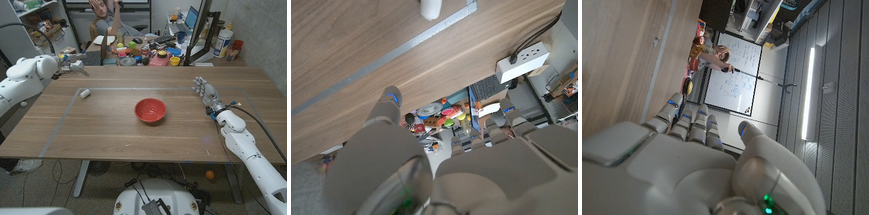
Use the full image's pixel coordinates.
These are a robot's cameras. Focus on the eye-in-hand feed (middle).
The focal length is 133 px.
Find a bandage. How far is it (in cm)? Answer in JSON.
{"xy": [431, 9], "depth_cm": 20.7}
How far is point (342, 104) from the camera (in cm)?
39.1
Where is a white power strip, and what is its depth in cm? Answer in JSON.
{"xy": [523, 60], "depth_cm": 40.7}
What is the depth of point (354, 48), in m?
0.261
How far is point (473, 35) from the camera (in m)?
0.314
